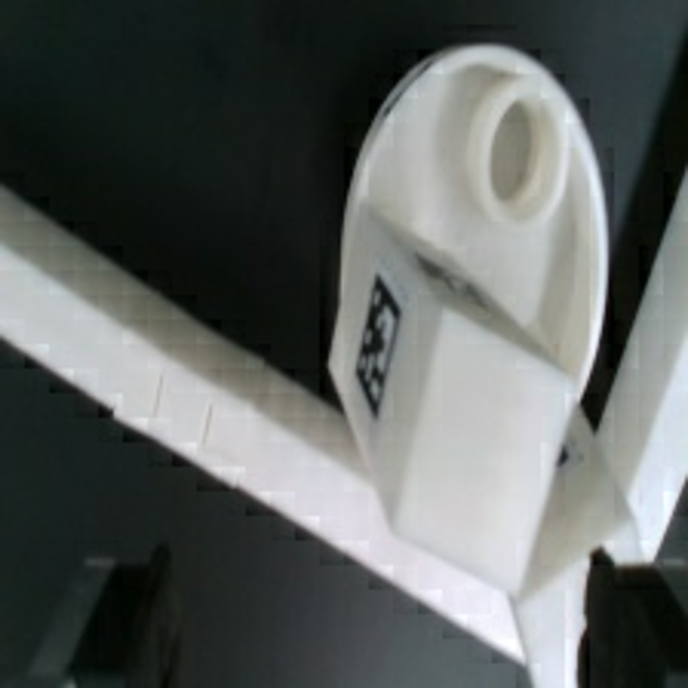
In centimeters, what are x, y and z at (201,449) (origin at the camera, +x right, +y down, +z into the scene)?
(-5.9, 2.5, 19.4)

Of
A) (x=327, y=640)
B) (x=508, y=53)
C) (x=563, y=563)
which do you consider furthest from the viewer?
(x=327, y=640)

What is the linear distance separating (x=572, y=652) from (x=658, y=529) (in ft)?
0.290

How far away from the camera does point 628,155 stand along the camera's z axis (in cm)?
20.4

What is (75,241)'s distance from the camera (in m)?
0.207

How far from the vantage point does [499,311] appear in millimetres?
137

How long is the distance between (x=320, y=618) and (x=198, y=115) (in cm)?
14.7

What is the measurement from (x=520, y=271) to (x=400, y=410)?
103mm

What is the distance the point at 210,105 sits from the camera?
0.656 feet

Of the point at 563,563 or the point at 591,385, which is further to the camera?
the point at 591,385

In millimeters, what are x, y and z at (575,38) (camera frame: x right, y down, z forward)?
(91, -68, 196)

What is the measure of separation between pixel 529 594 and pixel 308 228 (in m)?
0.119

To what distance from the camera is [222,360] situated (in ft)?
0.673

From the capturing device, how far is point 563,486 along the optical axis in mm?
154

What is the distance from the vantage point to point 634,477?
200mm

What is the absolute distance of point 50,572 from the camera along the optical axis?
0.784ft

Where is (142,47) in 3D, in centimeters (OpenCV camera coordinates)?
(-8.3, -6.6, 19.6)

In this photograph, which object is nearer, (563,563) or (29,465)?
(563,563)

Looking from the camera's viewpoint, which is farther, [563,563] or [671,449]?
[671,449]

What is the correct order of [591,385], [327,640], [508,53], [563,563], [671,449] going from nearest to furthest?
[563,563]
[508,53]
[671,449]
[591,385]
[327,640]

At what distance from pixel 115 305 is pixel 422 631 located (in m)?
0.167

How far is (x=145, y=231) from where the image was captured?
0.210 meters

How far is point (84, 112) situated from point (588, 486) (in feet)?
0.672
